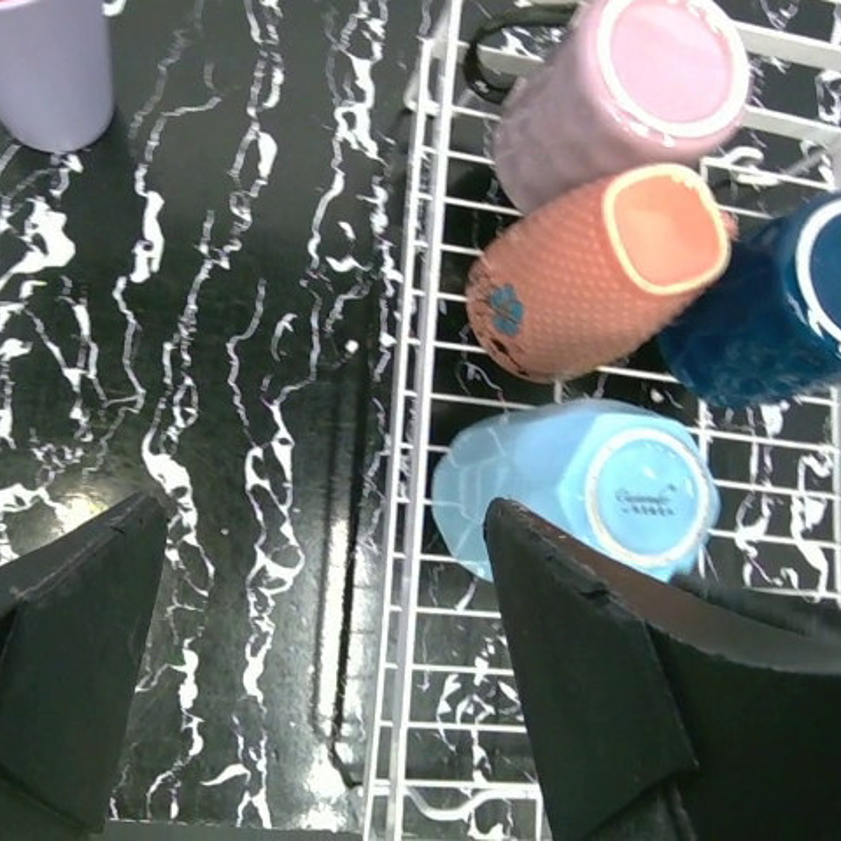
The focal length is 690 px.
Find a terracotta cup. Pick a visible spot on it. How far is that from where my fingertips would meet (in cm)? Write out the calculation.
Where the fingertips would meet: pixel (328, 515), depth ≈ 14.9 cm
Terracotta cup: pixel (593, 272), depth ≈ 26.1 cm
Forward = object depth - fingertip depth = 26.1 - 14.9 = 11.2 cm
Right of the fingertips ≈ 10.0 cm
Down from the fingertips ≈ -7.8 cm
Straight-line distance = √(forward² + right² + down²) = √(11.2² + 10.0² + (-7.8)²) = 16.9 cm
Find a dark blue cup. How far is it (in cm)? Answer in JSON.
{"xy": [796, 319], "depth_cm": 28.5}
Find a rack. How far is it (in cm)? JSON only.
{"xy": [449, 771], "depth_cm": 36.5}
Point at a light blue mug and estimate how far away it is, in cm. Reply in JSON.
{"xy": [612, 472], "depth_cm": 23.3}
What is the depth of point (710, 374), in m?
0.34
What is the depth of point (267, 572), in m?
0.36
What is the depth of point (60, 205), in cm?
36.7
